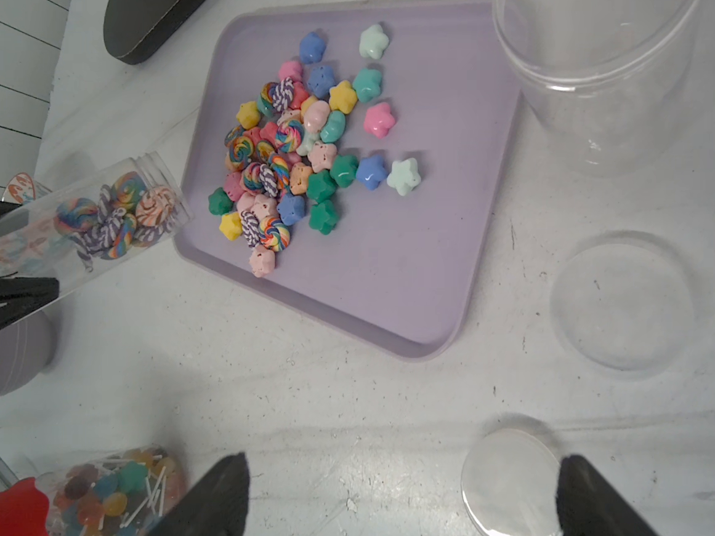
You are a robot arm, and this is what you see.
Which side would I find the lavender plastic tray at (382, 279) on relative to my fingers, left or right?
Left
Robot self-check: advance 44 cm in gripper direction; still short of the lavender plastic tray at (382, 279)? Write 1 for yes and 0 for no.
0
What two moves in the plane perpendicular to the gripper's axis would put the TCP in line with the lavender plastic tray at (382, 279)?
Left by 1.5 cm / down by 6.3 cm
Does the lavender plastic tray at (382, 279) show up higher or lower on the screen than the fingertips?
Higher
